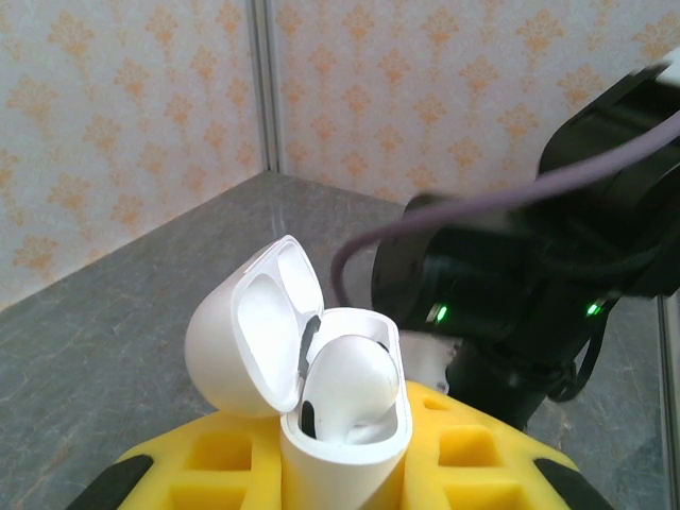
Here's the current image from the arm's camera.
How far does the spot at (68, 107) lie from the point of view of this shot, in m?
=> 0.550 m
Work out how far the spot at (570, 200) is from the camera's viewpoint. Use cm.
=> 20.4 cm
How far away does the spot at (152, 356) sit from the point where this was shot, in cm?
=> 45.6 cm
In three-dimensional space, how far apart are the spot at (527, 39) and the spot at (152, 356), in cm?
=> 64.0 cm
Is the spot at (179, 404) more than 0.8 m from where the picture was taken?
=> no
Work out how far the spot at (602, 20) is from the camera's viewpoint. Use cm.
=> 53.2 cm
